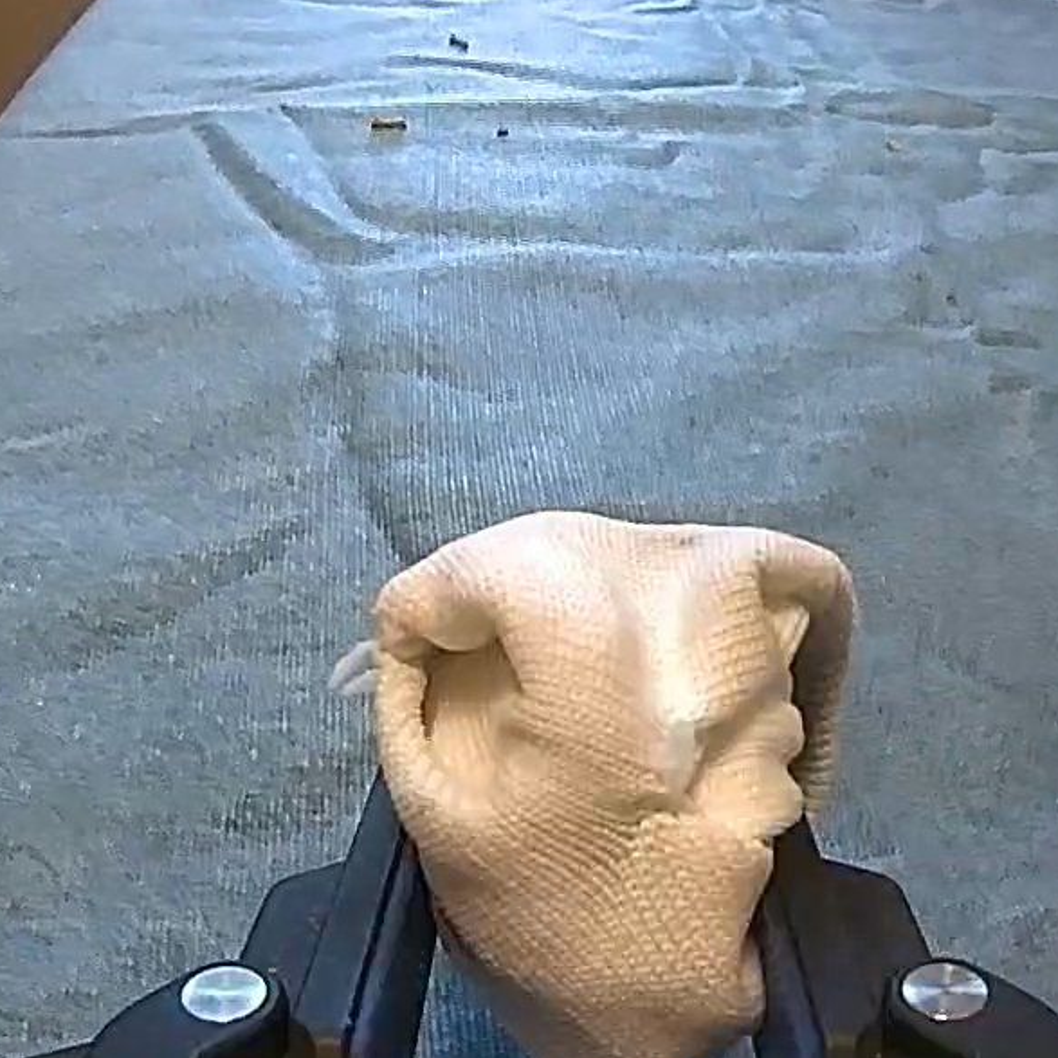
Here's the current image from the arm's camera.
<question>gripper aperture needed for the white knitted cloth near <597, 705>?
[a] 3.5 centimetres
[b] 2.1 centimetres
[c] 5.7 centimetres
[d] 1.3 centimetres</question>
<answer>a</answer>
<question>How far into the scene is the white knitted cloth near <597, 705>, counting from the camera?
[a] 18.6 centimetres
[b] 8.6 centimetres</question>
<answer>b</answer>
